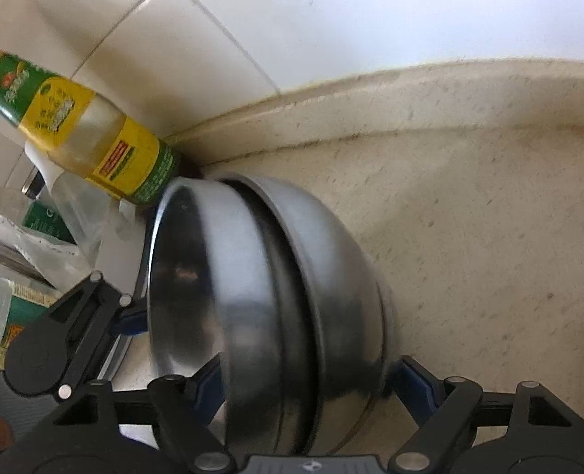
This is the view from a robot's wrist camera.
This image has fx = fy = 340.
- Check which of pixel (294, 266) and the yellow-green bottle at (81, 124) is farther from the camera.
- Looks like the yellow-green bottle at (81, 124).
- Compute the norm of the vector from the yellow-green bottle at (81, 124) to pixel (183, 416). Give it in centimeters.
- Best guess: 24.5 cm.
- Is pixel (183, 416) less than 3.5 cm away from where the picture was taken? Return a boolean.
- False
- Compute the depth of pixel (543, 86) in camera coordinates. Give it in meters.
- About 0.147 m from the camera.
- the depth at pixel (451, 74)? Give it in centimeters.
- About 17.7 cm.
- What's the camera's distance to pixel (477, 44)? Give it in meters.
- 0.155 m from the camera.
